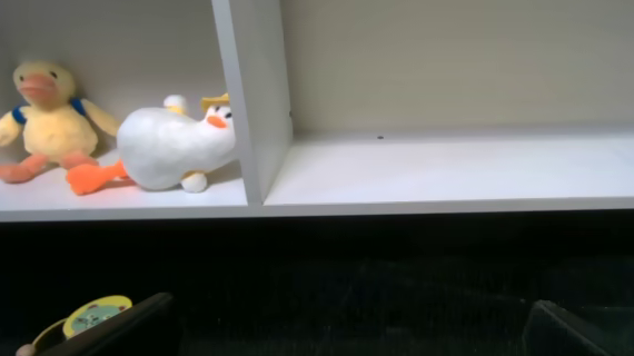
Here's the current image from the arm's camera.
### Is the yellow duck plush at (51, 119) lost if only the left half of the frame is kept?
no

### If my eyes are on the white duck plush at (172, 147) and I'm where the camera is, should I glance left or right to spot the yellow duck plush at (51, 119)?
left

